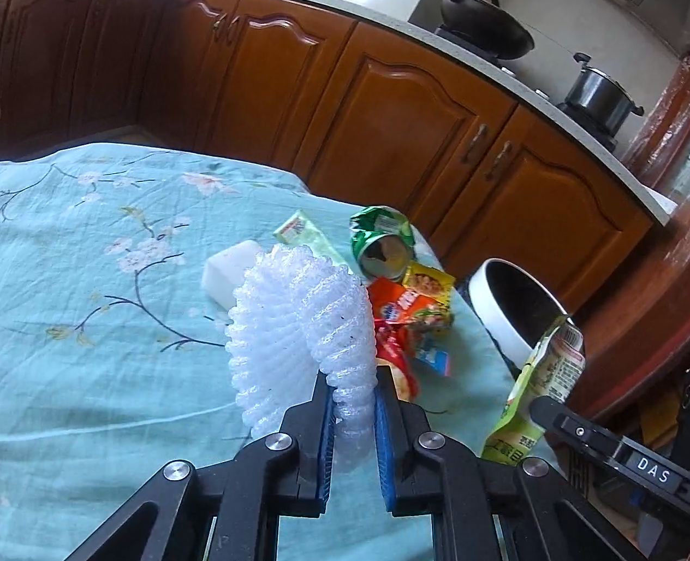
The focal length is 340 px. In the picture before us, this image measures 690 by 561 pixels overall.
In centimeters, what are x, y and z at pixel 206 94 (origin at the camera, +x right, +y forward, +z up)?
(-53.0, 109.9, 71.1)

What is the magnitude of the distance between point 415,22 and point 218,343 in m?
1.25

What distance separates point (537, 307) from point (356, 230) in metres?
0.35

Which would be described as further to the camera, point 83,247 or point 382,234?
point 382,234

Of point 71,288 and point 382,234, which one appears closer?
point 71,288

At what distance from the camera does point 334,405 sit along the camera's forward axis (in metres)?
0.11

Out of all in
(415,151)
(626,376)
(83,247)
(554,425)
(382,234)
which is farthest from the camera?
(415,151)

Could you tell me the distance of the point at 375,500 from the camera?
0.20 metres

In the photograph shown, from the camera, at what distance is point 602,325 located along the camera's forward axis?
76.5 centimetres

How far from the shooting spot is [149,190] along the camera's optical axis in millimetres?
328

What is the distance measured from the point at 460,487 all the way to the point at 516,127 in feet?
2.82

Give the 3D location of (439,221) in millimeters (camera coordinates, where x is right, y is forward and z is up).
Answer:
(259, 910, 162)

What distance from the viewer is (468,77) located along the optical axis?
2.302 ft

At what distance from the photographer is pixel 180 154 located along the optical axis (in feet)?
1.73

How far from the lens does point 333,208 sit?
0.45 metres

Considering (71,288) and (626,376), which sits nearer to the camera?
(71,288)

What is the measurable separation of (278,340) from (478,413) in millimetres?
227

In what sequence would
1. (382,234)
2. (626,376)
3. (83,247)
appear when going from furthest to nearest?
(626,376)
(382,234)
(83,247)

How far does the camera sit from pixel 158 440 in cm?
17.0

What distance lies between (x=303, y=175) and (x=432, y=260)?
714mm

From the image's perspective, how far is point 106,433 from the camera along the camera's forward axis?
0.508 feet

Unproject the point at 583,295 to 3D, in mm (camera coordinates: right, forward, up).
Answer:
(661, 787, -38)

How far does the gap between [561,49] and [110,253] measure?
4.805ft
